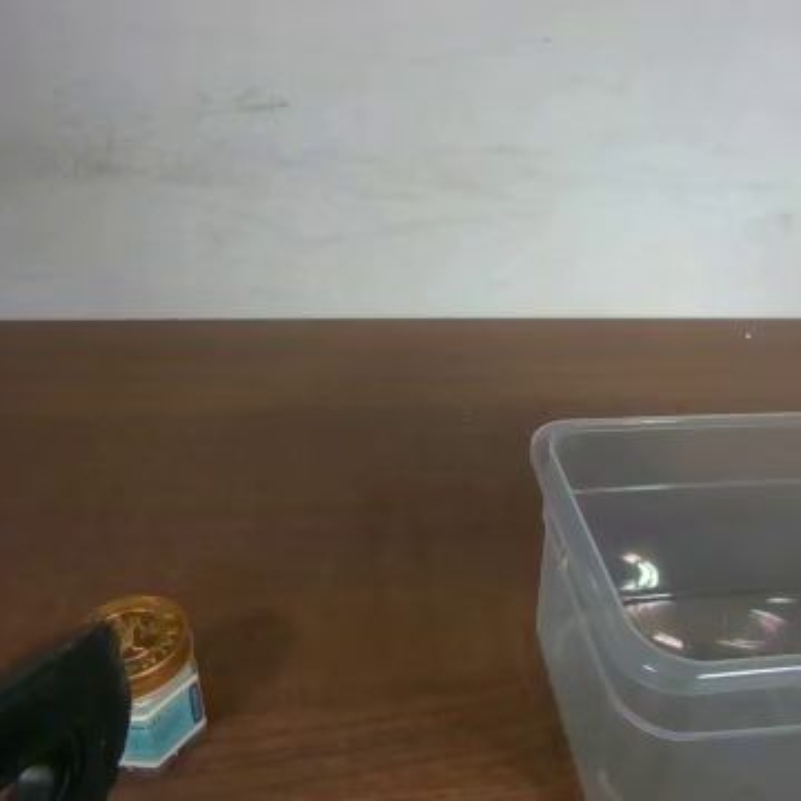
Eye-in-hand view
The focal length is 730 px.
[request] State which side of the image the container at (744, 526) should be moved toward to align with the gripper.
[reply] left
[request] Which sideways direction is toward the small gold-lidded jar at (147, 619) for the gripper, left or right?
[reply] left
